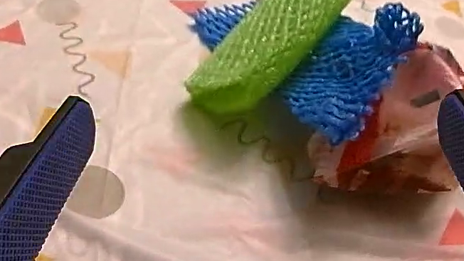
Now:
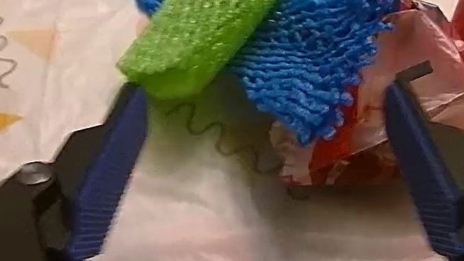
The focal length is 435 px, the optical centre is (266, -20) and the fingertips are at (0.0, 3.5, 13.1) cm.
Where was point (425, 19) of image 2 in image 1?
[435, 57]
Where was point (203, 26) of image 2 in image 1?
[260, 54]
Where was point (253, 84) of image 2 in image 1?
[297, 103]
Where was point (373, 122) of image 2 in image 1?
[389, 137]
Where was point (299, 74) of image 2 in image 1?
[334, 94]
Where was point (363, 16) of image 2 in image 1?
[386, 52]
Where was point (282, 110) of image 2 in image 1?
[319, 120]
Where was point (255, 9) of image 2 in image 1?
[302, 44]
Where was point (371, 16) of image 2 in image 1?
[392, 51]
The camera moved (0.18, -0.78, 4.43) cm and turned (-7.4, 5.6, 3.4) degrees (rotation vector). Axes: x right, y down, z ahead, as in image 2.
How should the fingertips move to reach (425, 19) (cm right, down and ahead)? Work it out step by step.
Match in image 1: (435, 57)
Lens distortion: too large to triangulate
Depth ≈ 14.7 cm
Right of the camera ≈ 5.6 cm
Down from the camera ≈ 1.4 cm
From the fingertips = (right, down, depth) - fingertips = (5.6, 1.4, 14.7) - (0.0, 3.5, 13.1) = (5.6, -2.1, 1.6) cm
Would the fingertips close on that exact spot? no
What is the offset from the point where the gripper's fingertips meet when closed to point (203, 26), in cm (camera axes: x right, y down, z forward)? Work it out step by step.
Match in image 1: (260, 54)
Lens distortion: small
Corrected for the turn = (260, 54) rotated by (7.4, -5.6, -3.4) degrees = (220, -1)
Disparity in y = -1 - 26 = -27 px
Pixels from centre = -1 - (-20) = 19 px
Depth = (focal length × move down - pixels from centre × move ahead) / disparity = (435 × (-0.78) - 19 × 4.43) / (-27) = (-339.3 - 84.17) / (-27) = -423.47 / (-27) = 15.7 cm
Right of the camera = (x - centre x) × depth / focal length = (203 - 266) × 15.7 / 435 = -2.3 cm
Down from the camera = (y - centre y) × depth / focal length = (26 - (-20)) × 15.7 / 435 = 1.7 cm
From the fingertips = (right, down, depth) - fingertips = (-2.3, 1.7, 15.7) - (0.0, 3.5, 13.1) = (-2.3, -1.8, 2.6) cm
Would the fingertips close on that exact spot? no
